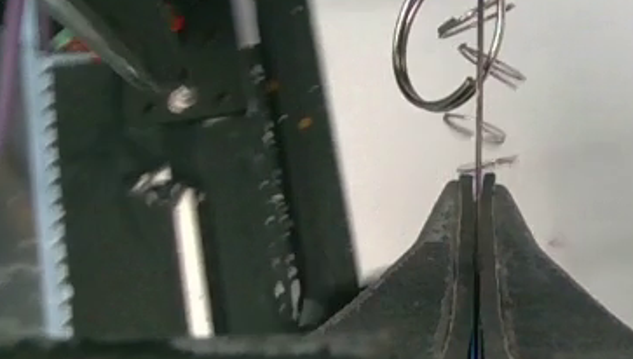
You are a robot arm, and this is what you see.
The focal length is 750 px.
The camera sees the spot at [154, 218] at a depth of 18in.
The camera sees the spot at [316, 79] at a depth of 19in.
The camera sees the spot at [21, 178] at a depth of 18in.
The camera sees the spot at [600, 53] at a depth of 19in.
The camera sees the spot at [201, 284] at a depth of 17in.
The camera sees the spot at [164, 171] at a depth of 18in.
